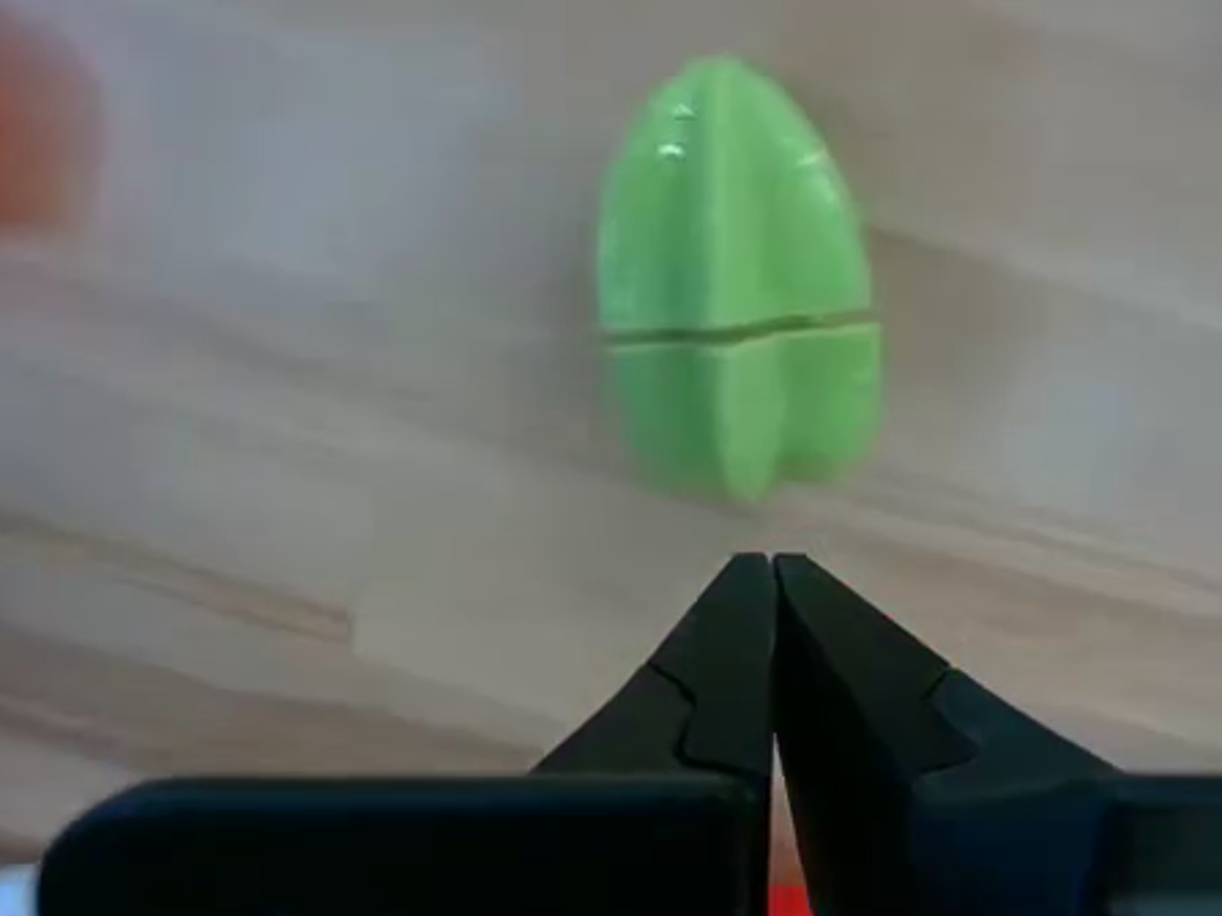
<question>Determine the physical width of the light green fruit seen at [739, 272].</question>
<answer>0.049 m</answer>
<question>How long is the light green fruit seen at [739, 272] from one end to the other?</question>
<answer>0.075 m</answer>
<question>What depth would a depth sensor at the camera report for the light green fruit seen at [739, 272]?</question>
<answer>0.150 m</answer>
